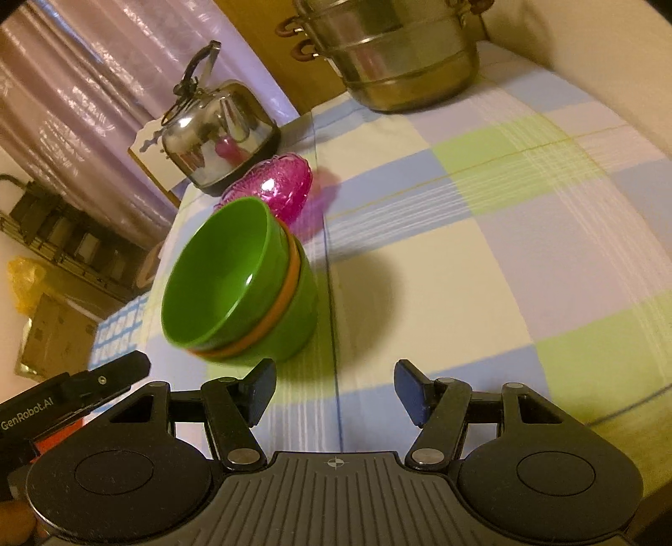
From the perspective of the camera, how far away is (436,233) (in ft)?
0.997

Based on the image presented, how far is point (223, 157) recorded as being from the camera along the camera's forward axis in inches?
21.10

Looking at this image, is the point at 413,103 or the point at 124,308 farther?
the point at 124,308

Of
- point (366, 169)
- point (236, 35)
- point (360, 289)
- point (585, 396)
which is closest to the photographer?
point (585, 396)

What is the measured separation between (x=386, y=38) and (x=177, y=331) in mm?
455

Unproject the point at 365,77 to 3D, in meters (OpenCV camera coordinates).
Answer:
(0.048, -0.332, 0.407)

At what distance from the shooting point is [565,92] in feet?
1.003

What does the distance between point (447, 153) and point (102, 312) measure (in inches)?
84.18

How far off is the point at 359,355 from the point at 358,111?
475 mm

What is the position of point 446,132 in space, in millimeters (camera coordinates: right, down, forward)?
(155, -218, 378)

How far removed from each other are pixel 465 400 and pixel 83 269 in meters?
2.315

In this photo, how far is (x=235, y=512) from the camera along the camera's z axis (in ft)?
0.135

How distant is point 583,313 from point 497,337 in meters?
0.078

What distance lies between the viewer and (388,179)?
383 millimetres

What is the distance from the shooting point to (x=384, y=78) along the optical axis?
1.292ft

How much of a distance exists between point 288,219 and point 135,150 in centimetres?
156.5

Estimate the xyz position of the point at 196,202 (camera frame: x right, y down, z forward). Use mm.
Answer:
(-322, -205, 665)

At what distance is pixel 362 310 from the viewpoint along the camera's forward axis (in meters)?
0.301

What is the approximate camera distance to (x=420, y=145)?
0.390 metres

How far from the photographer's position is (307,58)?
45.2cm

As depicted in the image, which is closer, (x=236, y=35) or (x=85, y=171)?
(x=236, y=35)

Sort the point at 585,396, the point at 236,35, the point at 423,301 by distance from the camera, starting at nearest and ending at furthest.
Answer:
the point at 585,396 → the point at 423,301 → the point at 236,35

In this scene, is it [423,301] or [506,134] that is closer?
[423,301]
